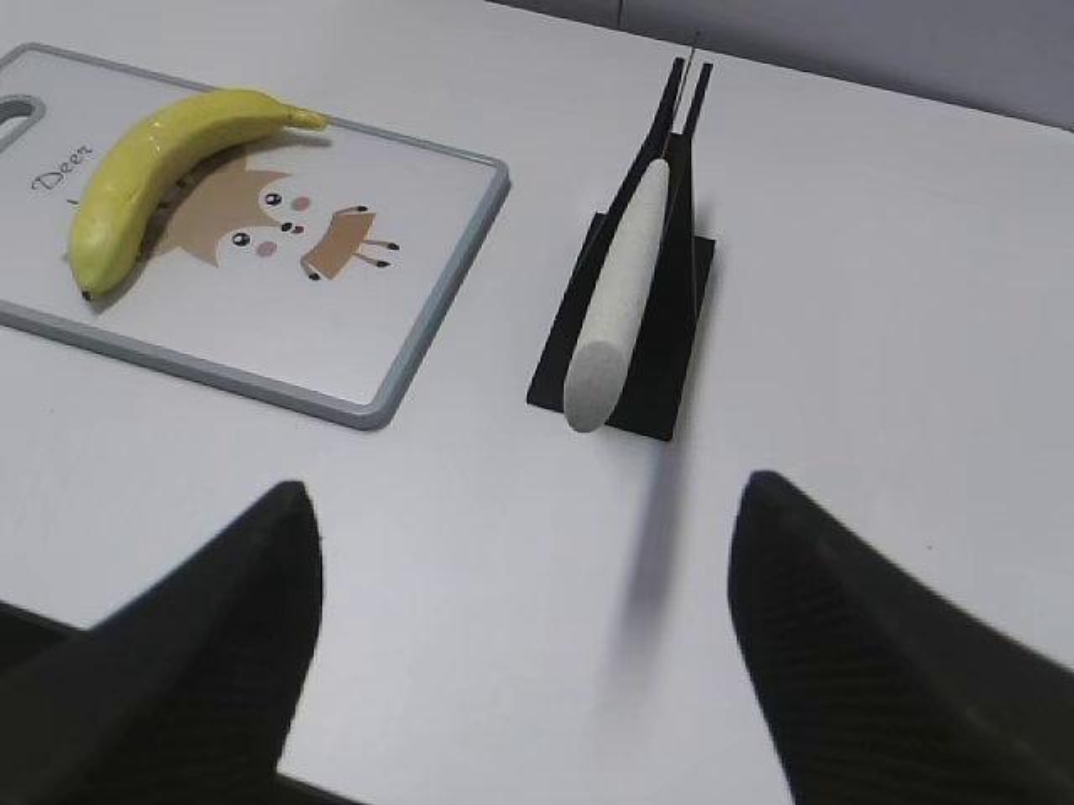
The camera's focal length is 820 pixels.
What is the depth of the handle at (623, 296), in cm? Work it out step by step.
True span: about 1.8 cm
Edges: (596, 287), (645, 303)
Span in the image = sqrt((645 - 596)^2 + (303 - 287)^2) = 52 px
Distance from the camera = focal length * true span / span in the image = 820 * 1.8 / 52 = 28.4 cm
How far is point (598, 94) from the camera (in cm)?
59.3
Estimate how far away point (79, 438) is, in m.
0.39
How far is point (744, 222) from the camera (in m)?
0.52
